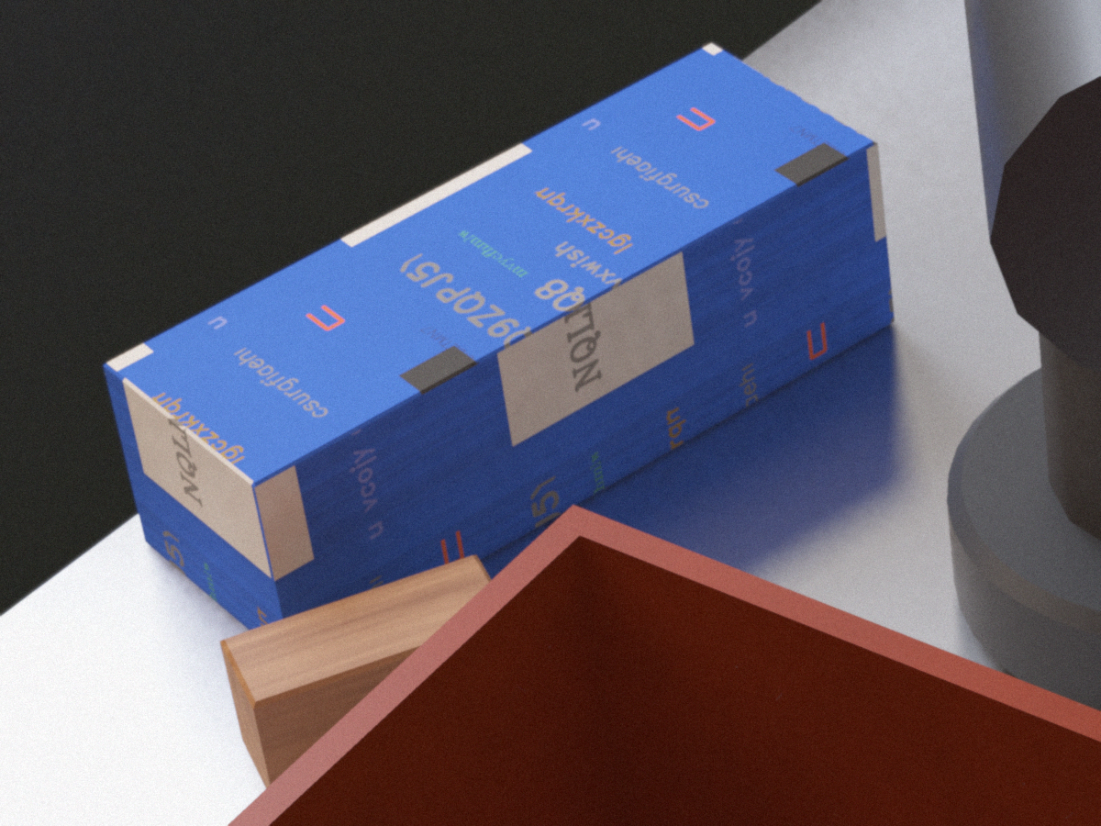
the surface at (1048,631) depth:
106 centimetres
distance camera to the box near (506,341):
112 centimetres
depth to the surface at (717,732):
97 centimetres
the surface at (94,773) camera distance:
110 centimetres
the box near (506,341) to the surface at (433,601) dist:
8 centimetres
